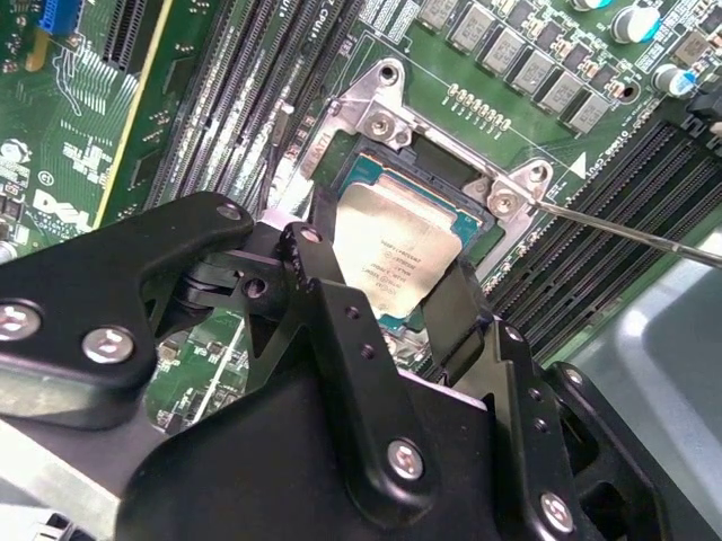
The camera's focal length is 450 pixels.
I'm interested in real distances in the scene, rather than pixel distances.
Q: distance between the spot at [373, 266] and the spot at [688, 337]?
about 10.6 cm
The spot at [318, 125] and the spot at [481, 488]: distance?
about 10.8 cm
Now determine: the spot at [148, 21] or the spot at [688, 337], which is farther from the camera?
the spot at [688, 337]
